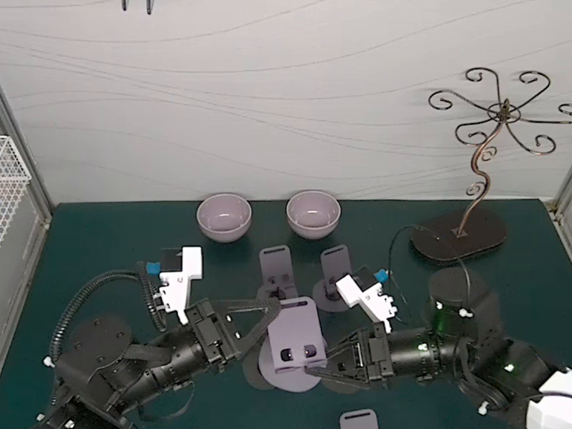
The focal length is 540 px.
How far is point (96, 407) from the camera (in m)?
0.53
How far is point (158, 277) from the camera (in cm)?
59.9
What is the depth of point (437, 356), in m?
0.62
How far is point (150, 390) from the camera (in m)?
0.56
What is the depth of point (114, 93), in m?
1.04
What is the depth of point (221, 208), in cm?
116.9
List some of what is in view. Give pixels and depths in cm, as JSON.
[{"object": "brown metal jewelry stand", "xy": [448, 237], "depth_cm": 116.5}]
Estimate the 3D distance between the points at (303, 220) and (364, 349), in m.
0.57
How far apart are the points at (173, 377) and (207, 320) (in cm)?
7.1
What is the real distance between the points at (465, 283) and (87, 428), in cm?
41.6
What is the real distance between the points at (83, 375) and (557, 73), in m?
0.96
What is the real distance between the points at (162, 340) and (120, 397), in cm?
8.3
